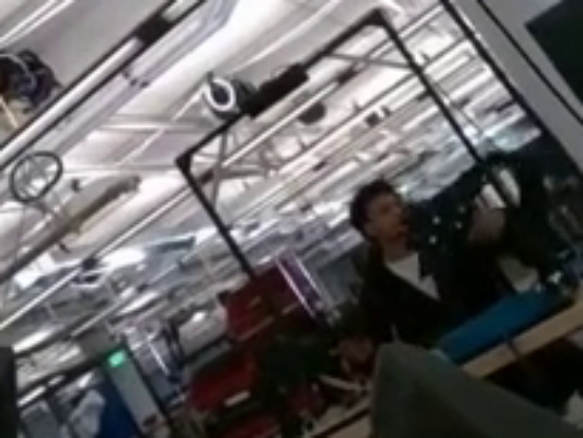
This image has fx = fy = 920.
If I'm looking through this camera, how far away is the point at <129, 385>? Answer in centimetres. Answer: Estimated at 407.8 centimetres.
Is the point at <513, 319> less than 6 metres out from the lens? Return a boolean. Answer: True
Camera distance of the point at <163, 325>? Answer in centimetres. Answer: About 397.8 centimetres from the camera.
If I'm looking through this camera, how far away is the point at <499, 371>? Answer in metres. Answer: Roughly 2.598 metres from the viewpoint.
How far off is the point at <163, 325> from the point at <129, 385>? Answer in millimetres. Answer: roughly 345 millimetres
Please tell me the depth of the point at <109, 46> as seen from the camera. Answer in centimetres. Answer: Close to 260.3 centimetres.
